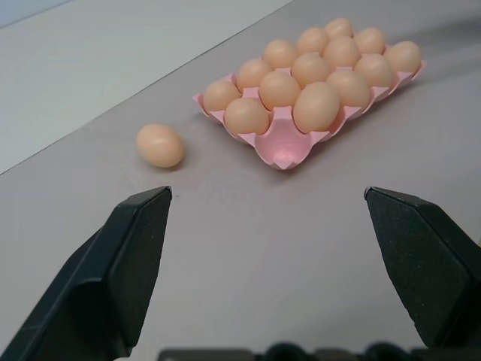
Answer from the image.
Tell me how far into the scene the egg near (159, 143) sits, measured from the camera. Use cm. 26.9 cm
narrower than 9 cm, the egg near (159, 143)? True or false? true
